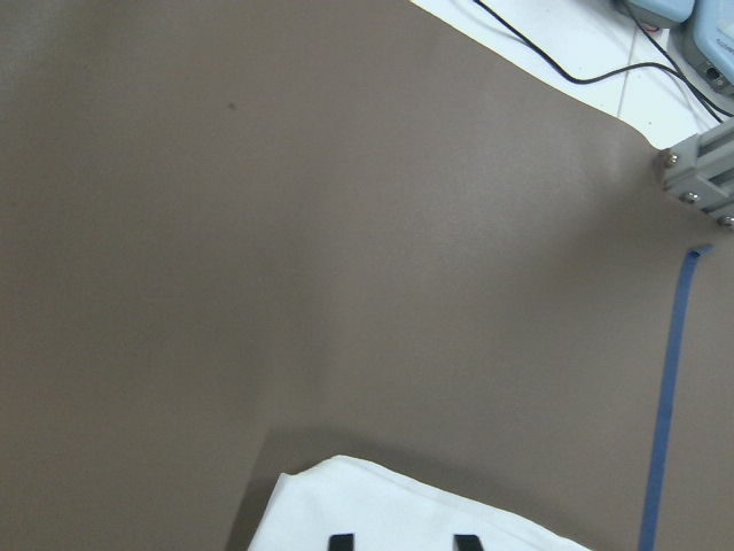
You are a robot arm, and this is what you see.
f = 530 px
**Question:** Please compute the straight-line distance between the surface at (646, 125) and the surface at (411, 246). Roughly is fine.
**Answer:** That's roughly 36 centimeters.

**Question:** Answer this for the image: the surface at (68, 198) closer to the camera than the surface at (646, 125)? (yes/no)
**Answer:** yes

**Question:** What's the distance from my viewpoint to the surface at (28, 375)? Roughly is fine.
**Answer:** It's 20 centimeters away.

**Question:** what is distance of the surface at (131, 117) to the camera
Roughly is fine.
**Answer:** Roughly 24 centimeters from the viewpoint.

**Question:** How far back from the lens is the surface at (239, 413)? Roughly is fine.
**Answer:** It's 22 centimeters away.

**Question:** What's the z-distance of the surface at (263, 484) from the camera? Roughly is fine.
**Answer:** The surface at (263, 484) sits about 21 centimeters away.

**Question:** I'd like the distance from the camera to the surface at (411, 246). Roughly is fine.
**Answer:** It's about 27 centimeters away.

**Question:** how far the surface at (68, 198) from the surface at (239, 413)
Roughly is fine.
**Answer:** I get 11 centimeters.

